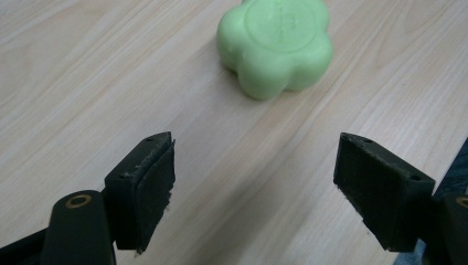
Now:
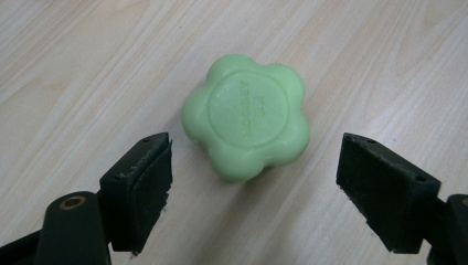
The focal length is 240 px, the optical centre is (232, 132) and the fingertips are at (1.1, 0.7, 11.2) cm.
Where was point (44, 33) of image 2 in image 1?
out of view
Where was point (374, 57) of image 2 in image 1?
[386, 16]
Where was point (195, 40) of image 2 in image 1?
out of view
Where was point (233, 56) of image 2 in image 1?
out of view
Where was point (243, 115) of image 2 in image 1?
[277, 26]
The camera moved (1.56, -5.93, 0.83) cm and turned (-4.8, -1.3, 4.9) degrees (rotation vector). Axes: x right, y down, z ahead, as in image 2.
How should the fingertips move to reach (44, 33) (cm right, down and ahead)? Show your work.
In image 1: out of view, so can't triangulate
Depth ≈ 16.2 cm
Right of the camera ≈ -12.9 cm
Down from the camera ≈ -6.7 cm
Offset = (right, down, depth) − fingertips = (-12.9, -6.7, 16.2) − (1.1, 0.7, 11.2) = (-14.0, -7.4, 5.0) cm
Between the fingers? no
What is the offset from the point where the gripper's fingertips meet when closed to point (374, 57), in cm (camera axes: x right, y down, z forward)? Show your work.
In image 1: (386, 16)
Lens distortion: small
Corrected for the turn = (386, 16) rotated by (4.8, 1.3, -4.9) degrees = (389, -26)
Disparity in y = -26 − 57 = -83 px
Pixels from centre = -26 − 132 = -158 px
Depth = (focal length × move down − pixels from centre × move ahead) / disparity = (240 × (-5.93) − (-158) × 0.83) / (-83) = (-1423.2 − (-131.14)) / (-83) = -1292.06 / (-83) = 15.6 cm
Right of the camera = (x − centre x) × depth / focal length = (374 − 232) × 15.6 / 240 = 9.2 cm
Down from the camera = (y − centre y) × depth / focal length = (57 − 132) × 15.6 / 240 = -4.9 cm
Offset = (right, down, depth) − fingertips = (9.2, -4.9, 15.6) − (1.1, 0.7, 11.2) = (8.1, -5.6, 4.4) cm
Between the fingers? no
